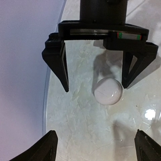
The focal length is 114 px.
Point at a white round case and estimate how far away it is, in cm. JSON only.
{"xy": [108, 91], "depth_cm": 19.7}
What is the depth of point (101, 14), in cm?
10.1
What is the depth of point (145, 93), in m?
0.18
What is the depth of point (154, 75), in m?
0.18
